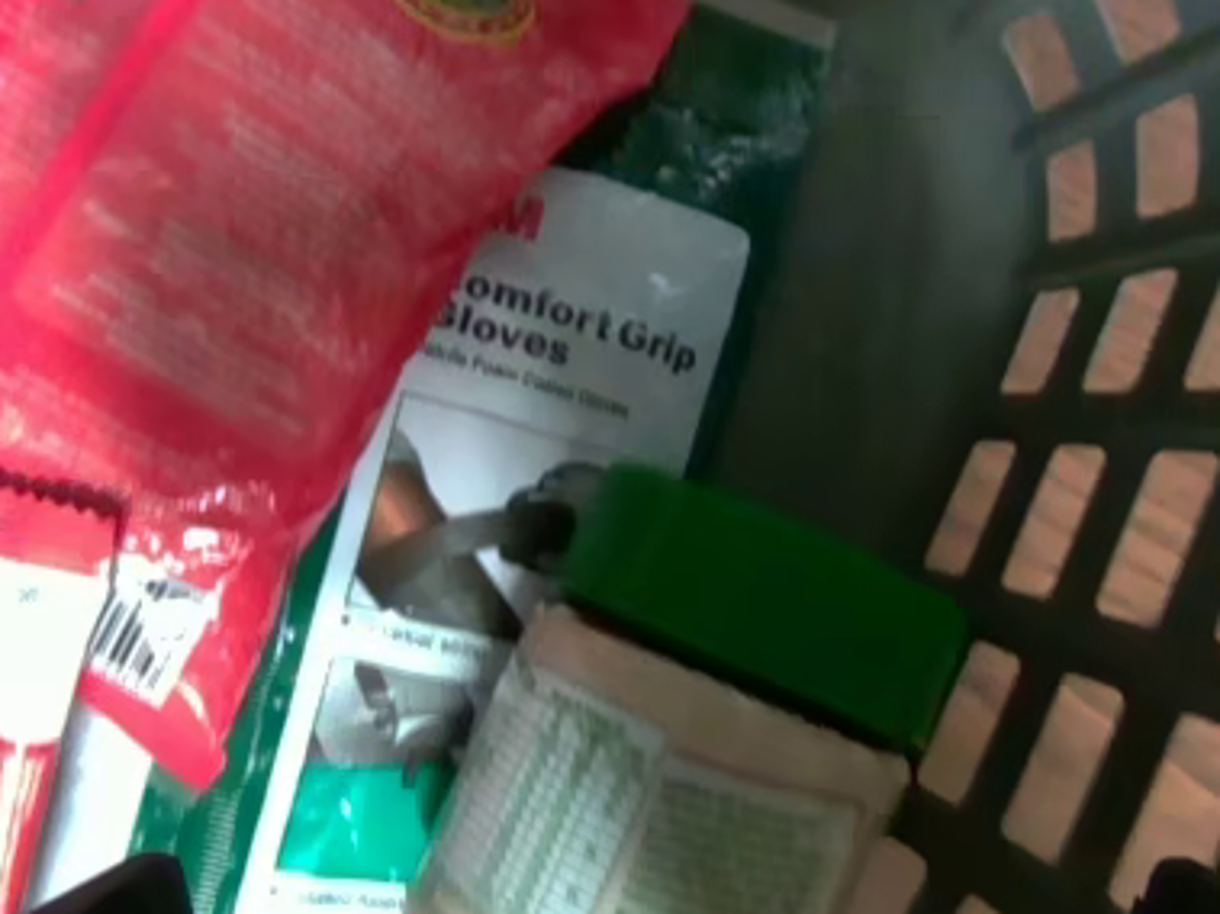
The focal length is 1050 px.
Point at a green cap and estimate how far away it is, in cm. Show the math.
Location: (735, 590)
Edge pixels: (579, 523), (951, 685)
Span in pixels = √((951 − 579)² + (685 − 523)²) = 406 px
True span ≈ 6.4 cm
Depth = focal length × true span ÷ span in pixels = 1050 × 6.4 ÷ 406 = 16.6 cm
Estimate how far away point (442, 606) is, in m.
0.19
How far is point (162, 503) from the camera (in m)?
0.15
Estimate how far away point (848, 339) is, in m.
0.21
